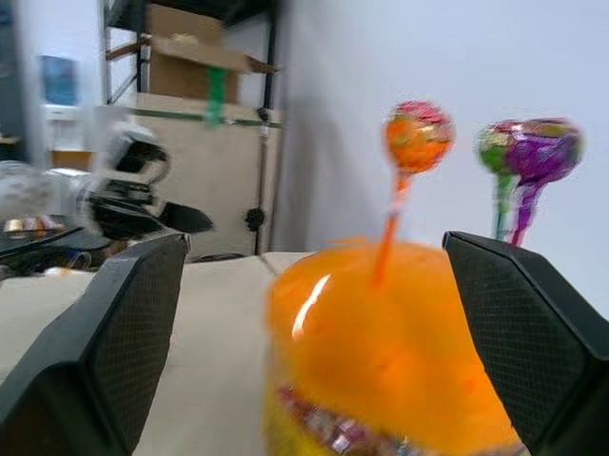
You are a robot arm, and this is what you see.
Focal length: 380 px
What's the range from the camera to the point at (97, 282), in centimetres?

It's 7.0 centimetres away.

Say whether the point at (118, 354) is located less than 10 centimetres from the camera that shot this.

Yep.

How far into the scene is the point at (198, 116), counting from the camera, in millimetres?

It's about 1027 millimetres away.

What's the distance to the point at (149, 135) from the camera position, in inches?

13.8 inches.

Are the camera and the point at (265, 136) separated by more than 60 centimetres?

Yep.

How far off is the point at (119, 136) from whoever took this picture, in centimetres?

It's roughly 33.8 centimetres from the lens.

